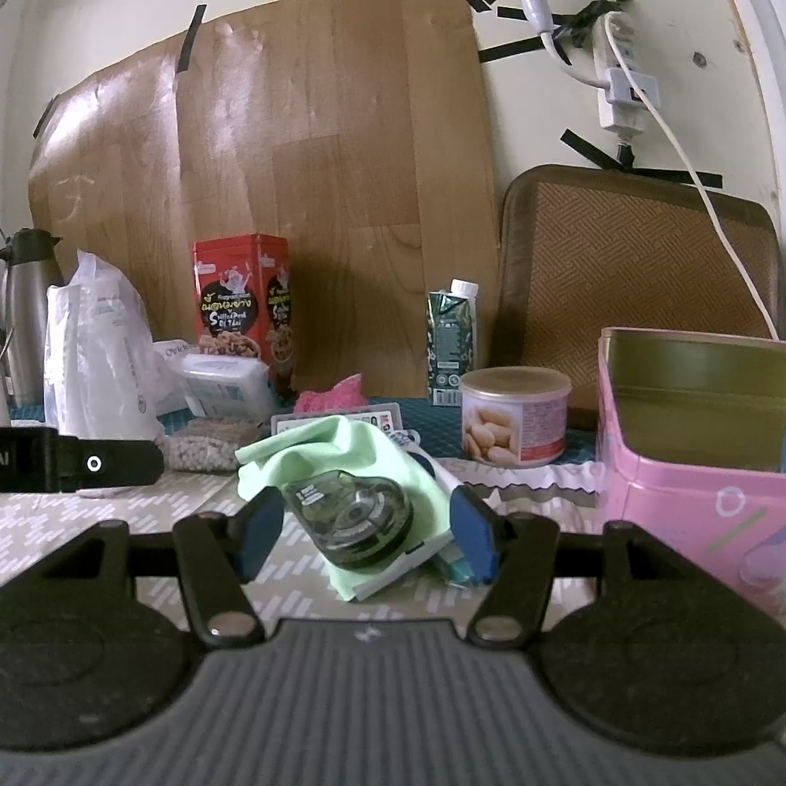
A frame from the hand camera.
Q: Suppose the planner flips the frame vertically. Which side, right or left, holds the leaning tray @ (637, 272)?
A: Right.
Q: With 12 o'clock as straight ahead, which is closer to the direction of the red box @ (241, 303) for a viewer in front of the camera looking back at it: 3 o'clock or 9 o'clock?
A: 3 o'clock.
